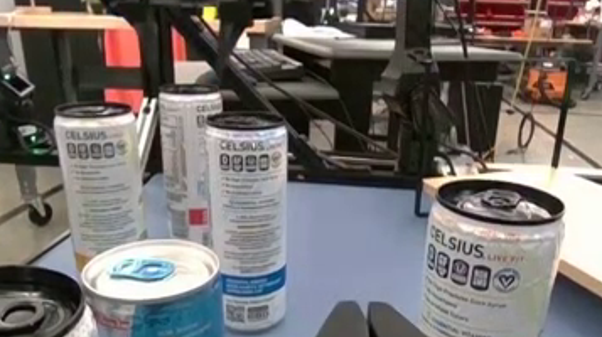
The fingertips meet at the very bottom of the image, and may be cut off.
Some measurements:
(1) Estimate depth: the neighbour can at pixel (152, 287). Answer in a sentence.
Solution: In camera coordinates, the neighbour can at pixel (152, 287) has a depth of 20.0 cm.
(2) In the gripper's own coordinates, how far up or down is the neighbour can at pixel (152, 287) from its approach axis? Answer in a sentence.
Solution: The TCP, moving up or down in the end effector's frame to center on the neighbour can at pixel (152, 287), needs to go 3.4 cm down.
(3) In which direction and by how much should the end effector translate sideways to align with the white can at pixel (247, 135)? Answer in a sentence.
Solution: The horizontal offset in the image from the tool tip to the white can at pixel (247, 135) is 5.7 cm to the left.
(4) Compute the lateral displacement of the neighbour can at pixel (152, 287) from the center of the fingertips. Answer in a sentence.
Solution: Laterally, the neighbour can at pixel (152, 287) lies away from the gripper tips by 7.1 cm to the left.
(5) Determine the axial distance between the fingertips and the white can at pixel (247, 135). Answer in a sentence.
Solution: The gripper's remaining advance to be level with the white can at pixel (247, 135) is 26.2 cm.
